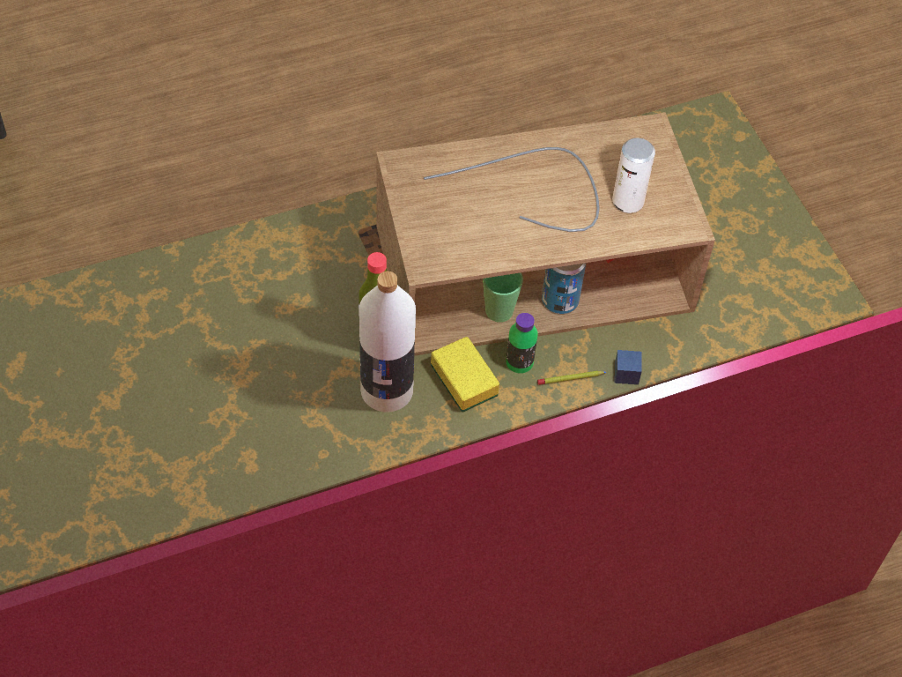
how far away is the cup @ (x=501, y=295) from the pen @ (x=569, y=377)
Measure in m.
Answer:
around 0.18 m
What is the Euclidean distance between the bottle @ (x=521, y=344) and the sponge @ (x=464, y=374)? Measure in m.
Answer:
around 0.11 m
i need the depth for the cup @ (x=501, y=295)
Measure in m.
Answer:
around 2.59 m
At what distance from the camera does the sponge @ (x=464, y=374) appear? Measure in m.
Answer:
around 2.58 m
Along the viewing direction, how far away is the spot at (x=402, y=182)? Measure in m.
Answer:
around 2.59 m
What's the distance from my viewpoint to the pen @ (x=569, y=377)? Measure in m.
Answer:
around 2.62 m
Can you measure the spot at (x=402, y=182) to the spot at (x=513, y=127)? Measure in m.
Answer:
around 1.21 m
